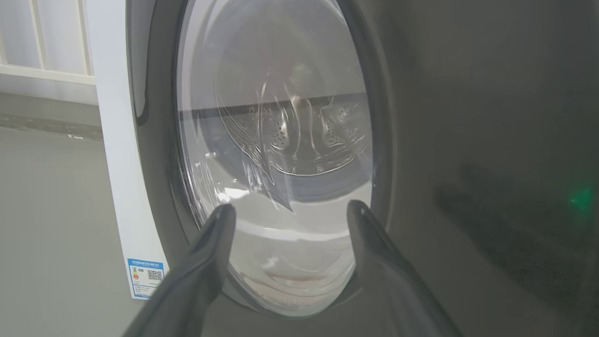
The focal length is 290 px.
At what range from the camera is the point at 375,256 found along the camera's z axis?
79mm

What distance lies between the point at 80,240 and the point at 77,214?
12.9cm

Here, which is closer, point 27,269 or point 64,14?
point 27,269

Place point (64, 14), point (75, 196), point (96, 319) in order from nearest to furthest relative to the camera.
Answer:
point (96, 319), point (75, 196), point (64, 14)

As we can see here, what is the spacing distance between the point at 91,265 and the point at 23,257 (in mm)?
163

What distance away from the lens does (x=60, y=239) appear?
72.6cm

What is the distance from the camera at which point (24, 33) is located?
3.758 ft

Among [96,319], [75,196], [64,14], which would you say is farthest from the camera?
[64,14]

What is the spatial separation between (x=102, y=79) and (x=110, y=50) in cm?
4.4

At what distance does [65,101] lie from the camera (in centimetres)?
137.6

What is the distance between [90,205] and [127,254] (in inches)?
18.01

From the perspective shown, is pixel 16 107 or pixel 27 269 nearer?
pixel 27 269

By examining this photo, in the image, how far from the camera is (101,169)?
3.458 ft

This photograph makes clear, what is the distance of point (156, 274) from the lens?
0.554 metres

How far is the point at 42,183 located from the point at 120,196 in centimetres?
70.3

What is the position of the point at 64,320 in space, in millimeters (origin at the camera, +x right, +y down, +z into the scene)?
(-462, 299, 539)

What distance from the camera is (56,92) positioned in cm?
135.1

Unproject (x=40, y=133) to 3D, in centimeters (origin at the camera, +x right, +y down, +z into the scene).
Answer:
(-113.0, -15.3, 123.5)

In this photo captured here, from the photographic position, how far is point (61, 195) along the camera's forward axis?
88.4 cm

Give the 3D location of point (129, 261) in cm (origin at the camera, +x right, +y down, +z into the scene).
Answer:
(-32.4, 17.8, 54.1)

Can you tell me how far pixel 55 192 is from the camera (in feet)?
2.938

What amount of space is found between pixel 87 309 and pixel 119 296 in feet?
0.193

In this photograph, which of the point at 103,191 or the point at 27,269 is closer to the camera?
the point at 27,269
